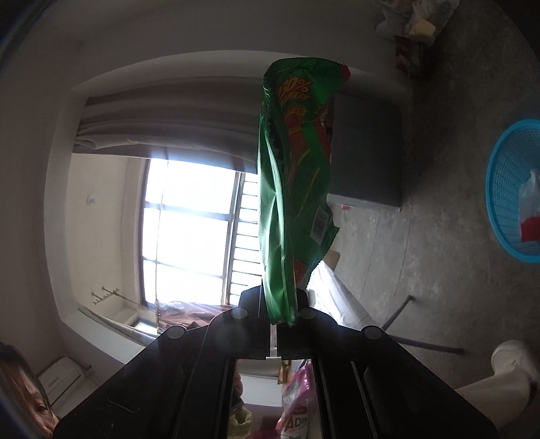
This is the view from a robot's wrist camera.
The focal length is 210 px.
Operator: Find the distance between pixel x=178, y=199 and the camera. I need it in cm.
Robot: Approx. 238.9 cm.
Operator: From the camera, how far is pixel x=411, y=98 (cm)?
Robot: Approx. 77.5 cm.
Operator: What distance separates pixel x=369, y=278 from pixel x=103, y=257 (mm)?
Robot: Approx. 2895 mm.
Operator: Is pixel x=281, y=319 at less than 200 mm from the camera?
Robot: Yes.
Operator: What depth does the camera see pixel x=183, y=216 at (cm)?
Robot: Approx. 239.8 cm.
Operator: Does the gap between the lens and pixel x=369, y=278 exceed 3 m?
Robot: No.
